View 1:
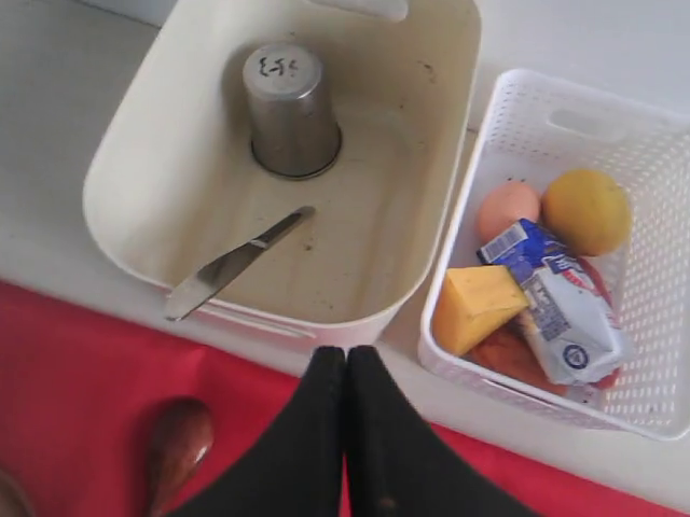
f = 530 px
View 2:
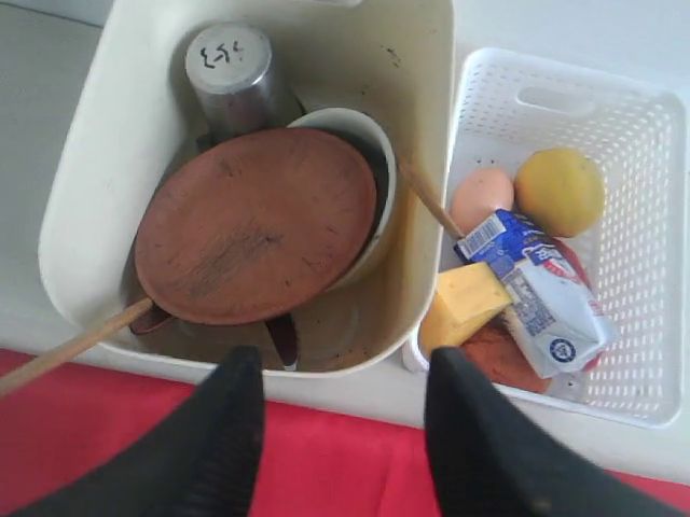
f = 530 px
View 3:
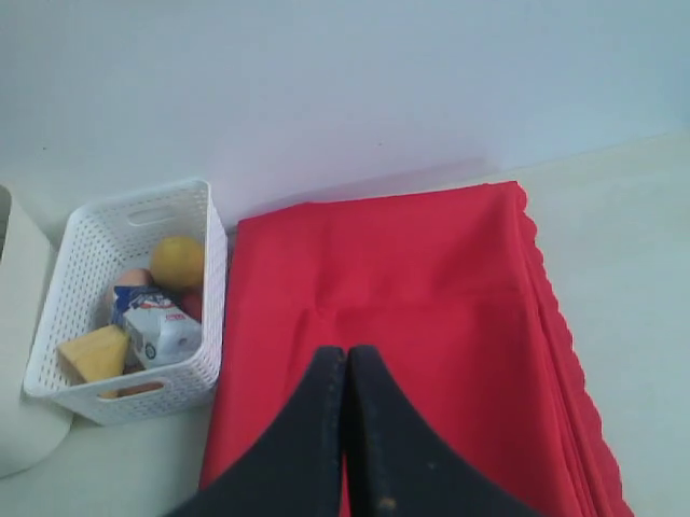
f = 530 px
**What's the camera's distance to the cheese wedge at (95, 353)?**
44.6 cm

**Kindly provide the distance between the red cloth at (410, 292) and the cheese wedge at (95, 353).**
27.8 cm

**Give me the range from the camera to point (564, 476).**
36.0 cm

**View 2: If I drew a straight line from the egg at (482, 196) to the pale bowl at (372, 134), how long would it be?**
9.5 cm

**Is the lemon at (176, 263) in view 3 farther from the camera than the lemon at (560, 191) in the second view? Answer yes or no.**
Yes

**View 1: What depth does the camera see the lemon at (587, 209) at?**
36.0 cm

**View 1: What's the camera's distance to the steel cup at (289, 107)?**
36.6 cm

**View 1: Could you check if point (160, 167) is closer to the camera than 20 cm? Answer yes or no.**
No

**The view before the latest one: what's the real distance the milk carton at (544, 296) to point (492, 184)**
8.8 cm

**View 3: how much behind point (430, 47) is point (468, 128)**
7.4 cm

